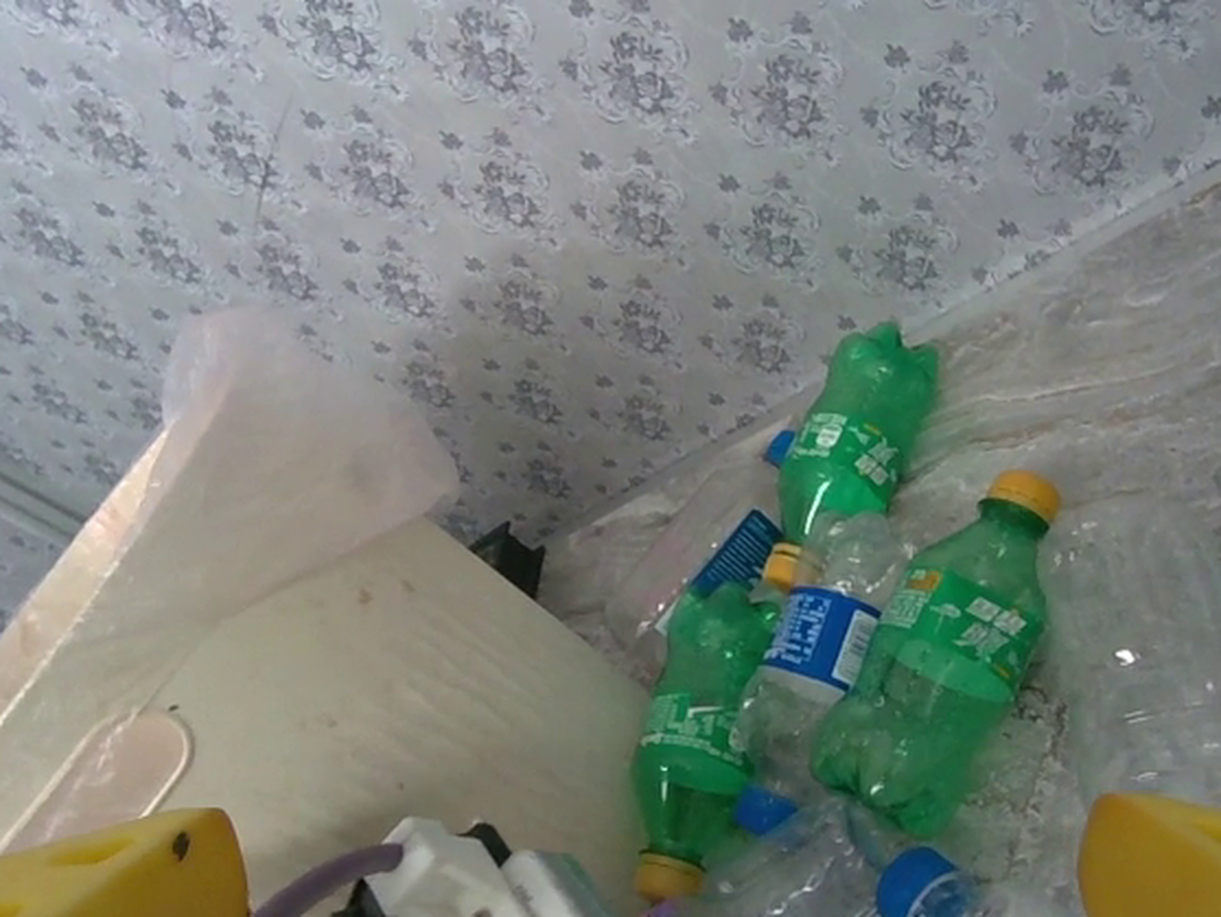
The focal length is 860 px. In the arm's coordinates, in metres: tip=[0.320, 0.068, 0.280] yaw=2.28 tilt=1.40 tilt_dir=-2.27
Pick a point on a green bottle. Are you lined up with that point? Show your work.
Green bottle: at (963, 622)
Going straight down, the gripper lands: below the picture
Error right in the picture ~ -0.015 m
Error up in the picture ~ 0.185 m
Picture right, in the arm's axes = (cos(yaw), sin(yaw)) = (cos(2.28), sin(2.28)) = (-0.651, 0.759)
Picture up, in the arm's axes = (-sin(yaw), cos(yaw)) = (-0.759, -0.651)
Move = error right * picture right + error up * picture up = -0.015 * (-0.651, 0.759) + 0.185 * (-0.759, -0.651) = (-0.131, -0.132) m
New position = tip + move = (0.320, 0.068) + (-0.131, -0.132) = (0.189, -0.064) m
Length of the move = sqrt((-0.131)**2 + (-0.132)**2) = 0.186 m
Lined up (within 0.02 m)? 0.186 >= 0.02, so no
